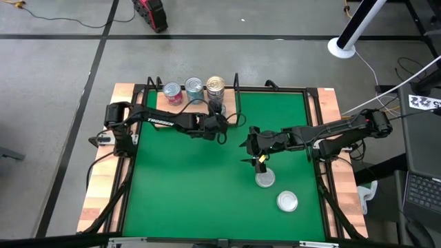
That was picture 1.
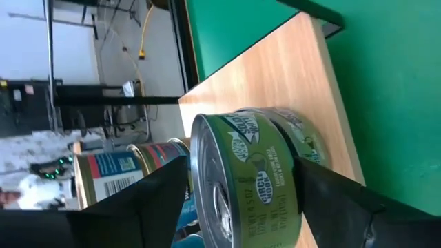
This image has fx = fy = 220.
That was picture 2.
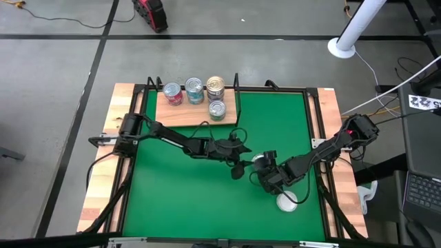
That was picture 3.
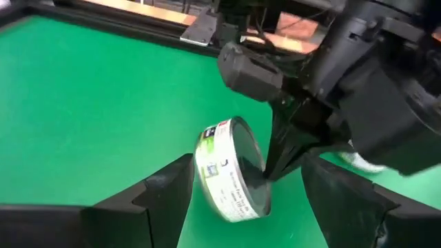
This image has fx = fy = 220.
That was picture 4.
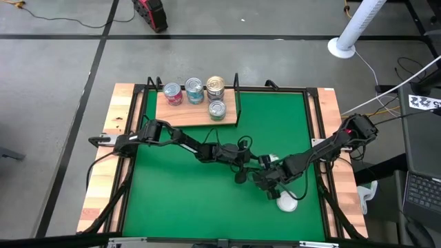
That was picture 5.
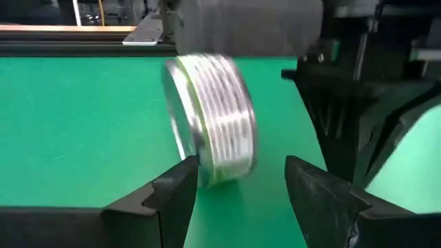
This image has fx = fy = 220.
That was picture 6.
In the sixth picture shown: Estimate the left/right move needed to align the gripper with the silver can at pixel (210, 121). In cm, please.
1.6 cm to the left
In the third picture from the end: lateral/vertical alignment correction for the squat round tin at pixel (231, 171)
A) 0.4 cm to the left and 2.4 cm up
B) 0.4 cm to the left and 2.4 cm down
B)
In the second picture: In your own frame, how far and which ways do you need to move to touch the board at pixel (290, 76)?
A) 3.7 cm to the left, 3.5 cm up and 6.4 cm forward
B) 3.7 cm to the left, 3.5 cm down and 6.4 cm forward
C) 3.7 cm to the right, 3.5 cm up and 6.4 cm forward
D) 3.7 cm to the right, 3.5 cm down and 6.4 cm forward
C)
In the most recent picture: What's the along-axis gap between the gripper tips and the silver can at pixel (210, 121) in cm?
1.0 cm
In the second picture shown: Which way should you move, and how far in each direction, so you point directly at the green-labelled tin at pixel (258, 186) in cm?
0.6 cm to the right and 0.3 cm down
